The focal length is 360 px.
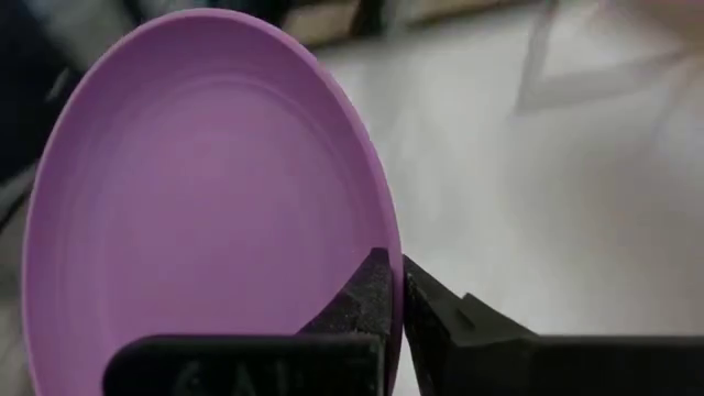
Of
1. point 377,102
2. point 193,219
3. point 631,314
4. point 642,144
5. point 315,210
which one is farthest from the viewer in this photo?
point 377,102

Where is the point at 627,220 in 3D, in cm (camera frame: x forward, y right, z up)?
(29.0, 22.5, -1.7)

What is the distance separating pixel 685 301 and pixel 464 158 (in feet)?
0.66

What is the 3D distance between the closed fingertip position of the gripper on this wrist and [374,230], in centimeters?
1.5

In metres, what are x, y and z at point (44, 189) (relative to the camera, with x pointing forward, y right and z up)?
(0.174, -0.152, 0.005)

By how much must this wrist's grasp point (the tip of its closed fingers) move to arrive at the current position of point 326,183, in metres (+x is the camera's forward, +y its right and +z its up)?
(0.024, -0.021, 0.025)

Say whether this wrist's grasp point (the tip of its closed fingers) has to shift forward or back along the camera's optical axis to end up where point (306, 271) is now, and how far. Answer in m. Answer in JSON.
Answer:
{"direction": "forward", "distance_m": 0.026}

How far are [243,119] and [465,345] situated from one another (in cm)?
12.6

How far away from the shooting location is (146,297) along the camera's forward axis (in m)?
0.17

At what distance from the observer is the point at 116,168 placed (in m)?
0.18

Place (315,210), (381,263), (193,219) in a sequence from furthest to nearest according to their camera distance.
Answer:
1. (193,219)
2. (315,210)
3. (381,263)

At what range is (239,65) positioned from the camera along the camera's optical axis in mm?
143

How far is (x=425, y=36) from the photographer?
522 mm

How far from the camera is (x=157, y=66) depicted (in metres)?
0.15

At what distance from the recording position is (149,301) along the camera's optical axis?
0.538ft

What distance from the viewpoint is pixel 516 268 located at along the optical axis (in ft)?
0.93

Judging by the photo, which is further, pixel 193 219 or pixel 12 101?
pixel 12 101

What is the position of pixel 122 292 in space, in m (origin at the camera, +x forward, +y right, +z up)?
(0.170, -0.111, -0.045)

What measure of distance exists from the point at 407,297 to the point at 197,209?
11.0 cm

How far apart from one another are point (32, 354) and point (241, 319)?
4.18 inches

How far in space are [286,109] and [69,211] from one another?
0.429 feet

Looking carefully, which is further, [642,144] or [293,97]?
[642,144]

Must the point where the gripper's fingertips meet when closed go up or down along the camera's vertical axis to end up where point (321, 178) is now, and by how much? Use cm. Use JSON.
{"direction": "up", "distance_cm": 2.6}

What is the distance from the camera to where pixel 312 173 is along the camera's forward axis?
0.14m

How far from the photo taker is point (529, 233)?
0.985ft

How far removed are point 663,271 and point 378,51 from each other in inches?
16.71

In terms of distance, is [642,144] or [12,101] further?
[12,101]
